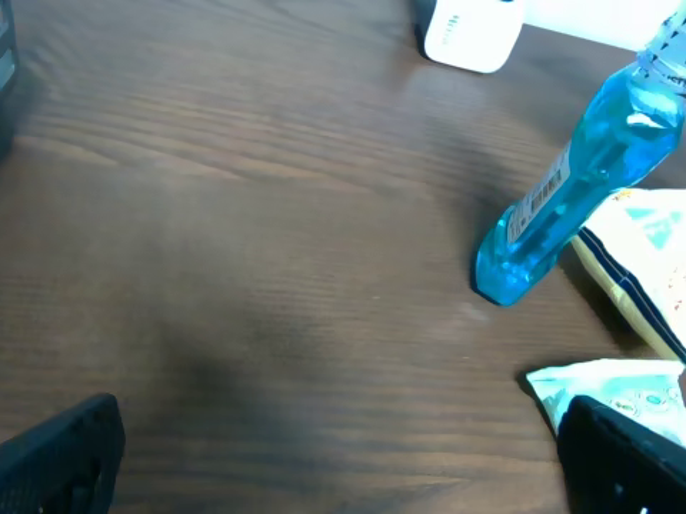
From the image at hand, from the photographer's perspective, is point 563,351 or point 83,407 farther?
point 563,351

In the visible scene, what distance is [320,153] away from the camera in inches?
12.46

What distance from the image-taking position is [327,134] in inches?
13.05

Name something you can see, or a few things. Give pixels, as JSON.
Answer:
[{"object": "clear blue bottle", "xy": [576, 193]}]

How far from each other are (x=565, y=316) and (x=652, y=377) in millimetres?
60

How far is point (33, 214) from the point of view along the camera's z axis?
0.748ft

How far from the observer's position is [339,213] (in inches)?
11.30

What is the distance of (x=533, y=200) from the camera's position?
24.2 centimetres

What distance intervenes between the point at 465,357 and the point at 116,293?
0.178 meters

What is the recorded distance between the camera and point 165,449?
182mm

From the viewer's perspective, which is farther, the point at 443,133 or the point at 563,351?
the point at 443,133

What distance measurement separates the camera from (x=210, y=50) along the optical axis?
355mm

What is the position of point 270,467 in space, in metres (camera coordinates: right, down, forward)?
(-0.030, 0.087, 0.189)

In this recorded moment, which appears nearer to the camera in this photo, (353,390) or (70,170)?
(353,390)

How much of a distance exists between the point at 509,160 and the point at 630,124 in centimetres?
18.7

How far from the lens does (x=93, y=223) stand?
0.769 ft

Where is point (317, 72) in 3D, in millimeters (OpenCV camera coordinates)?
(-20, -151, 378)

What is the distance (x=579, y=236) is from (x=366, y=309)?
0.459 ft
